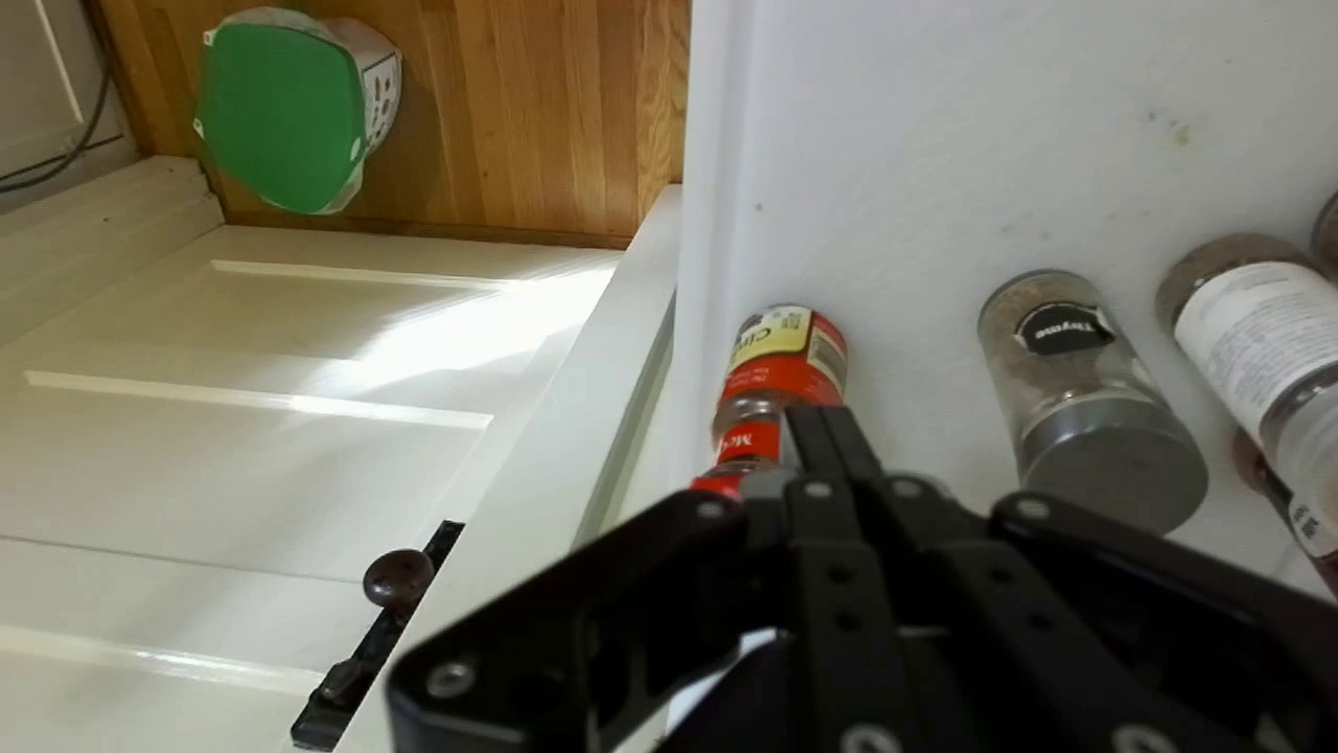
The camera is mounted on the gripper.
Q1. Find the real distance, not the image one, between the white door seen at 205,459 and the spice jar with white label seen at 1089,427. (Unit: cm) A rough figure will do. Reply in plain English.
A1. The actual distance between the white door seen at 205,459 and the spice jar with white label seen at 1089,427 is close to 93 cm.

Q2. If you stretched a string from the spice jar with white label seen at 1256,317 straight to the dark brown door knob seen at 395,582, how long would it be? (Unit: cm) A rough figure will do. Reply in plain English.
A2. The Euclidean distance from the spice jar with white label seen at 1256,317 to the dark brown door knob seen at 395,582 measures 59 cm.

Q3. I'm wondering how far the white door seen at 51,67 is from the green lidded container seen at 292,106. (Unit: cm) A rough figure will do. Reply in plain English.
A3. From the green lidded container seen at 292,106 to the white door seen at 51,67 it is 53 cm.

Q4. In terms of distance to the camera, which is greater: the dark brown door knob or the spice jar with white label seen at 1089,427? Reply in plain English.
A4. Between the dark brown door knob and the spice jar with white label seen at 1089,427, the more distant from the lens is the dark brown door knob.

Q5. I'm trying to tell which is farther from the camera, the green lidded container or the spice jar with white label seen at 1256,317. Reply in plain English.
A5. When the green lidded container and the spice jar with white label seen at 1256,317 are compared by camera distance, the farther is the green lidded container.

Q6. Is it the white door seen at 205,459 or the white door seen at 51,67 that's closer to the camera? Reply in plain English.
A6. Of the white door seen at 205,459 and the white door seen at 51,67, nearest the camera position is the white door seen at 205,459.

